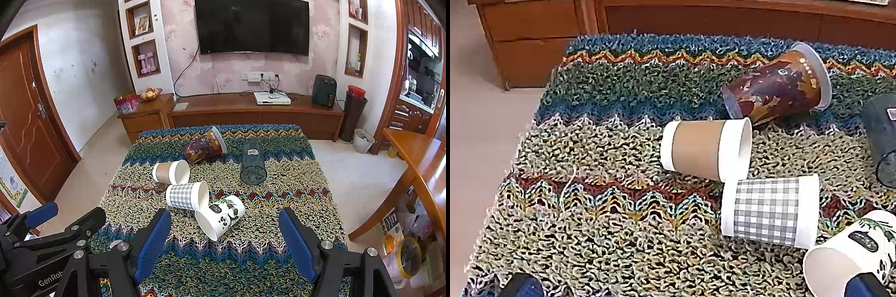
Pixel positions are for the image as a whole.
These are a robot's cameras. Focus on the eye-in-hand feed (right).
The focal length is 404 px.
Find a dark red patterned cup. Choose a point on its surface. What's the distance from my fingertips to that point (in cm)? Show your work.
Where the fingertips would meet: pixel (688, 272), depth ~ 13.1 cm
Dark red patterned cup: pixel (777, 91), depth ~ 45.1 cm
Ahead = object depth - fingertip depth = 45.1 - 13.1 = 32.0 cm
Right of the fingertips ~ 10.1 cm
Down from the fingertips ~ -12.3 cm
Straight-line distance = sqrt(ahead**2 + right**2 + down**2) = sqrt(32.0**2 + 10.1**2 + (-12.3)**2) = 35.7 cm
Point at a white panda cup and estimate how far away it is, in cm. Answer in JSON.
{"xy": [856, 257], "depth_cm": 29.4}
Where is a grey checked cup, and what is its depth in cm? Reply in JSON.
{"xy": [771, 211], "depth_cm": 34.1}
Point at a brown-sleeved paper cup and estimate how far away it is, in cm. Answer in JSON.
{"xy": [705, 149], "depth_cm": 39.3}
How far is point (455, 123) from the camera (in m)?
1.507
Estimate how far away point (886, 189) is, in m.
0.425
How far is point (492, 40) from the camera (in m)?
1.441
